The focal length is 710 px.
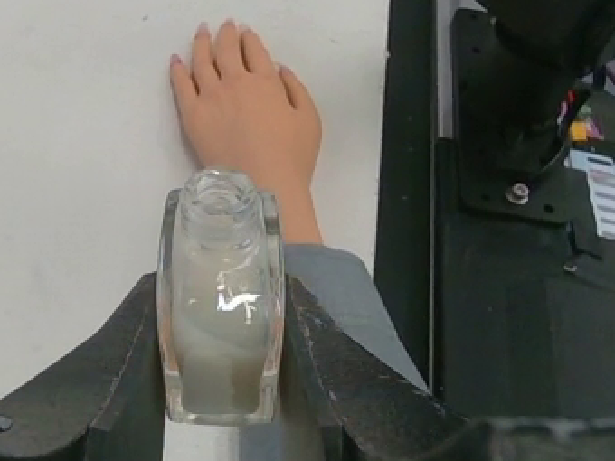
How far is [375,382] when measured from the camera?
9.4 centimetres

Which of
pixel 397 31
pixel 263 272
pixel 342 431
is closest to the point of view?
pixel 342 431

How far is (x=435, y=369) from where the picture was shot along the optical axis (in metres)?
0.392

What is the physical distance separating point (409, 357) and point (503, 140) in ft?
0.552

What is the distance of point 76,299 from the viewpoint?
373 mm

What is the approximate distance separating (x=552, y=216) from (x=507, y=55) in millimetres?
103

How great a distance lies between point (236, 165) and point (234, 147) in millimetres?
12

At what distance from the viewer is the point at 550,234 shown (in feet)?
1.477

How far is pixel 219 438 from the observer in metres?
0.344

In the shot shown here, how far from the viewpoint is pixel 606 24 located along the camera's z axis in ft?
1.296

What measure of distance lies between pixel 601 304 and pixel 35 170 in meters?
0.341

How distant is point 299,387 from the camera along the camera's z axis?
10.1cm

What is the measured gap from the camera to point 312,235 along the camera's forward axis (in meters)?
0.373

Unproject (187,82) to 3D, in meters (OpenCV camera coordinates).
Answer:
(-0.079, -0.097, 0.456)

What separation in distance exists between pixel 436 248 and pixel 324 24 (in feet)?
0.676

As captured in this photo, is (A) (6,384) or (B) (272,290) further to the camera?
(A) (6,384)

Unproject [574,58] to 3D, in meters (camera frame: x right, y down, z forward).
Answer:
(0.150, -0.097, 0.415)

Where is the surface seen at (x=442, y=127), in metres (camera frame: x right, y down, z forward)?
(0.090, -0.070, 0.491)

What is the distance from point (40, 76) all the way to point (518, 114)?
315mm

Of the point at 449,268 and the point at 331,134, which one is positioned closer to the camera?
the point at 449,268

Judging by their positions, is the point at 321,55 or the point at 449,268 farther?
the point at 321,55

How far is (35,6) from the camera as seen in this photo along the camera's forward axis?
49.9 cm

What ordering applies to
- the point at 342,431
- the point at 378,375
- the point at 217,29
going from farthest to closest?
the point at 217,29 → the point at 378,375 → the point at 342,431
